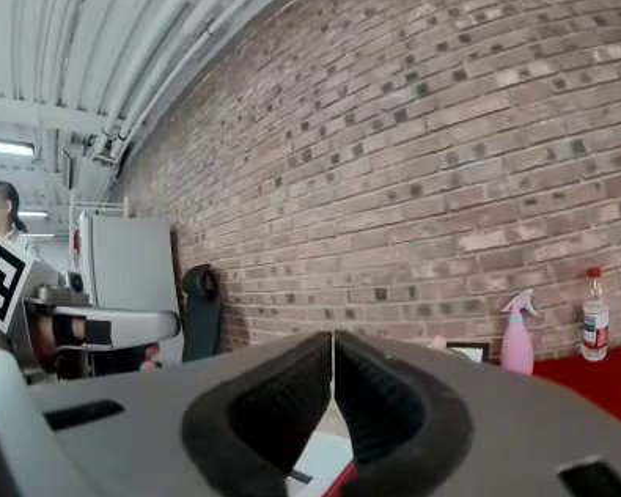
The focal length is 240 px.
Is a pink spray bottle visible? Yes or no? Yes
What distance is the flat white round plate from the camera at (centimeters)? This photo doesn't show any flat white round plate.
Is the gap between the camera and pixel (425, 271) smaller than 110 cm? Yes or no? Yes
